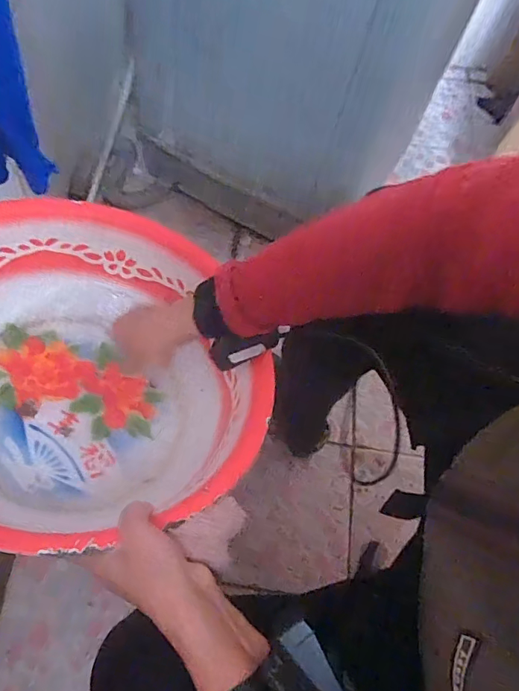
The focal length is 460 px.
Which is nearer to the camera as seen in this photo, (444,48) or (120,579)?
(120,579)

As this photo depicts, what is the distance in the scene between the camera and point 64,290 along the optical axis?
564mm

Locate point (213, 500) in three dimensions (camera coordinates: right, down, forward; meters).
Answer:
(-0.040, 0.131, 0.368)

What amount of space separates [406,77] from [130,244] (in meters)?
0.926

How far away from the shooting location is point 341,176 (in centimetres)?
139.4

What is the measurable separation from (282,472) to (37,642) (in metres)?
0.521

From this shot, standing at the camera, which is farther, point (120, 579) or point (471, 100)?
point (471, 100)

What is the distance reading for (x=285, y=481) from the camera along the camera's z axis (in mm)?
879

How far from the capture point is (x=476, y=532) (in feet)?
0.852

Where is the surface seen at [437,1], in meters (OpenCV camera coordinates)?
(0.320, -0.631, 1.061)

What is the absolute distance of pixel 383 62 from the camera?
3.855 feet

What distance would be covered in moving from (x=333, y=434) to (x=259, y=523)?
0.780 ft

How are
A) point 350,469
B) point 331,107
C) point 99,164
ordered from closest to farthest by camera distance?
point 350,469 → point 99,164 → point 331,107

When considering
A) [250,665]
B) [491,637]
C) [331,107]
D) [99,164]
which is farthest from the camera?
[331,107]

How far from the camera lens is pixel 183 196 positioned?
117.7 cm

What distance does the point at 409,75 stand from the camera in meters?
1.207

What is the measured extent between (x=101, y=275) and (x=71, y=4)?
0.718 metres

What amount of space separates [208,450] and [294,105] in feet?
3.350

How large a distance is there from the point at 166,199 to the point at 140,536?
1005 mm

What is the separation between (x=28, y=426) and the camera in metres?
0.469

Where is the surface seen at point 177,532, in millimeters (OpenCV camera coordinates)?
(-66, 149, 341)

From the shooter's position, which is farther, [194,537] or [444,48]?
[444,48]

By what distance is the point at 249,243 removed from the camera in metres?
1.185
